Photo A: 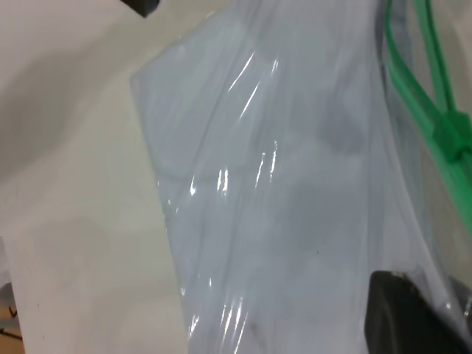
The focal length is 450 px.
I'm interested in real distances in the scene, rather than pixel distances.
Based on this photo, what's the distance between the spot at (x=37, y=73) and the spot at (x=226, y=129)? 9.7 inches
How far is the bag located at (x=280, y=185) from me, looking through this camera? 11.1 inches
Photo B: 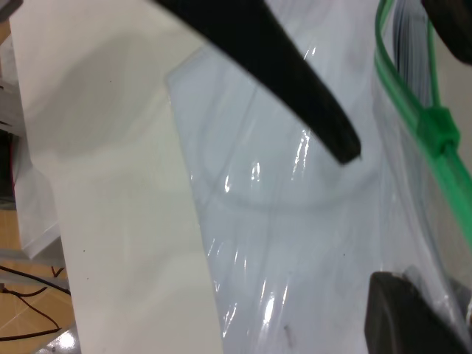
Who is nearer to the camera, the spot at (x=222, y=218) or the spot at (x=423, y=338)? the spot at (x=423, y=338)
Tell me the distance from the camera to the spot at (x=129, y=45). 16.8 inches
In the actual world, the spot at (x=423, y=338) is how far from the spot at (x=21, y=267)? 44.9 inches
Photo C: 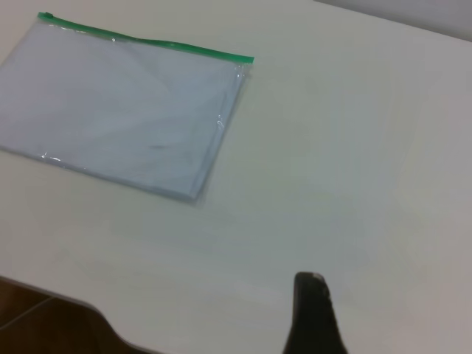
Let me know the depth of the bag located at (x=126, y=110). 22.4 inches
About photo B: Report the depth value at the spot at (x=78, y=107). 17.8 inches
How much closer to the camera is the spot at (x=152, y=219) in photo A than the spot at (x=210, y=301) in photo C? 4.9 inches
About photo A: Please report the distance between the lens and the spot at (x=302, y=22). 12.0 inches
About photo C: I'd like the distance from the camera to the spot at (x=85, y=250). 18.6 inches
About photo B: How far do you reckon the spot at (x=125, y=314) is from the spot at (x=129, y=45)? 9.7 inches
